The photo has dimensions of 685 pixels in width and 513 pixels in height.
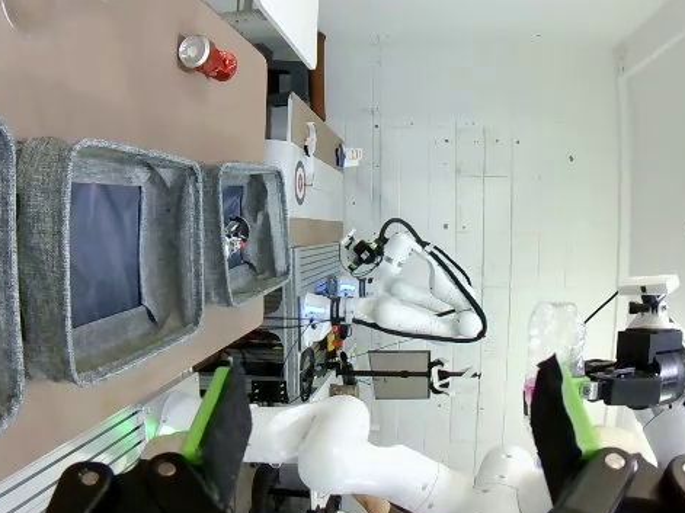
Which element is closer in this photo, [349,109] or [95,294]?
[95,294]

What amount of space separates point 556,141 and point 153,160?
11.231 feet

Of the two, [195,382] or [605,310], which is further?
[605,310]

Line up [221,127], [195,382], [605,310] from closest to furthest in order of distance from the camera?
[221,127], [195,382], [605,310]

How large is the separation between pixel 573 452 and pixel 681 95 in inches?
122.72

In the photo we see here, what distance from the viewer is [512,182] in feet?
11.48

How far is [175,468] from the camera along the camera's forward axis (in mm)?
101

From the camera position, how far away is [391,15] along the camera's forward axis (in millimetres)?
3192

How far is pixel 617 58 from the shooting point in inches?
131.43

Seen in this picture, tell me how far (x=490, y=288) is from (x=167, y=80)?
3150 mm

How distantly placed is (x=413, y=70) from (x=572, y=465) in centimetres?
377.7

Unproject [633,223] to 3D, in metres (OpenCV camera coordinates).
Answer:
(1.974, -0.215, 3.212)

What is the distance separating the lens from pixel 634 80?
3.09m

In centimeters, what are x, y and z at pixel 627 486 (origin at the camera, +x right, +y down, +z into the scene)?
(5.5, 4.5, 8.6)

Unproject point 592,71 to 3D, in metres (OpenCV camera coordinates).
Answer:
(1.821, -1.339, 3.390)

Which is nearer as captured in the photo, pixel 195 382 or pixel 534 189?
pixel 195 382

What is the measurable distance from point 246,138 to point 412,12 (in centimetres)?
259.4

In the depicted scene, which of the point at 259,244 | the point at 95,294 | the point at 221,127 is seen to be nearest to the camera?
the point at 95,294

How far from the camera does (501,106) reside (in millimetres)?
3498

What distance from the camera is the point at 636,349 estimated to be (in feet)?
1.62

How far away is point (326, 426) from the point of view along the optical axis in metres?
0.88

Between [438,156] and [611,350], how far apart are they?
1.87 m

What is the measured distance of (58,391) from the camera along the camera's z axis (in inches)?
19.22
